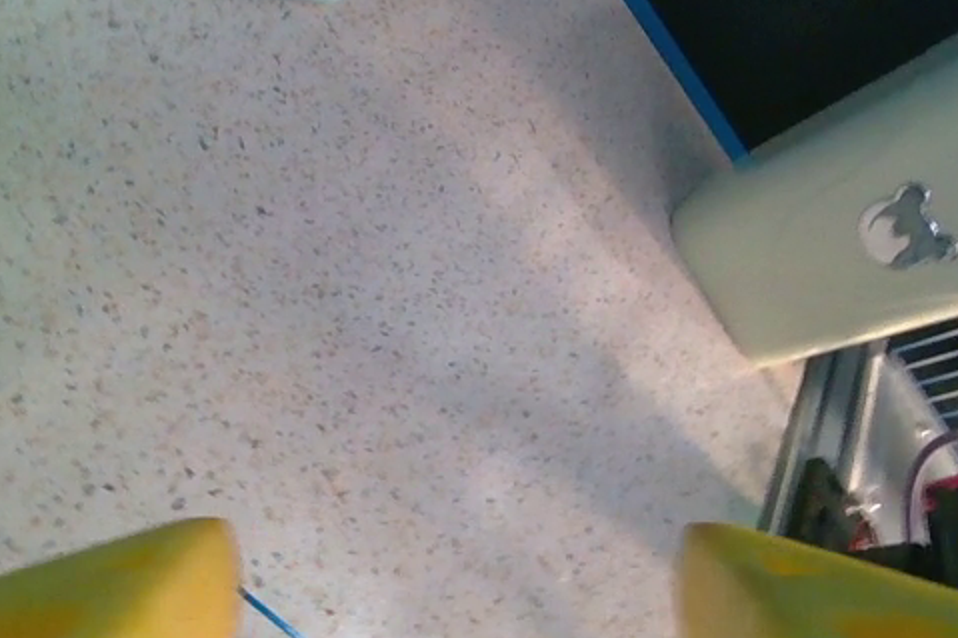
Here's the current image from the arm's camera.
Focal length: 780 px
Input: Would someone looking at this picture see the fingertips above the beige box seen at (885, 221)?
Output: No.
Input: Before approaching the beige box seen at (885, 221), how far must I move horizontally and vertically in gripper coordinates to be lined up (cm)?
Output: The gripper should go 22.6 centimeters right and 8.5 centimeters down.
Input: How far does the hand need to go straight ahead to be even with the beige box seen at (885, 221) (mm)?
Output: About 315 millimeters along the axis.
